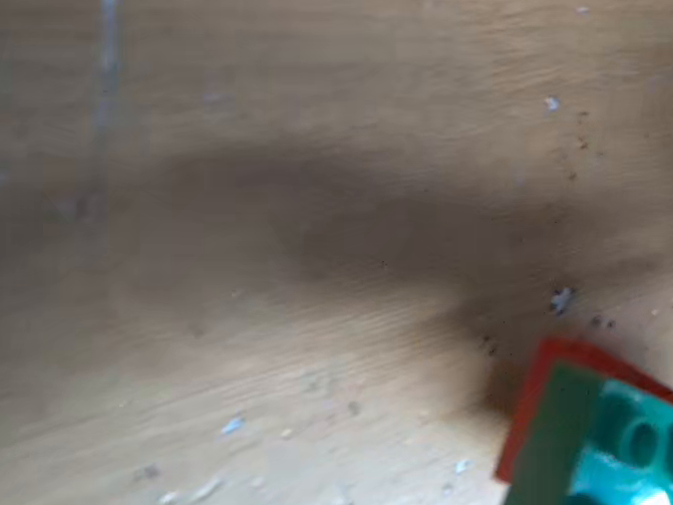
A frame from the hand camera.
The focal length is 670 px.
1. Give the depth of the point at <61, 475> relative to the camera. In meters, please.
0.165 meters
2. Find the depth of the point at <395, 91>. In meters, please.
0.186 meters
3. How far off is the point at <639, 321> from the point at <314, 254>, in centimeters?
11.2 centimeters
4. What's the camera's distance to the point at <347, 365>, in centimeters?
18.2 centimeters
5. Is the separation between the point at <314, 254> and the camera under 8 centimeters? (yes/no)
No
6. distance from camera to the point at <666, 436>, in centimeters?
12.6 centimeters
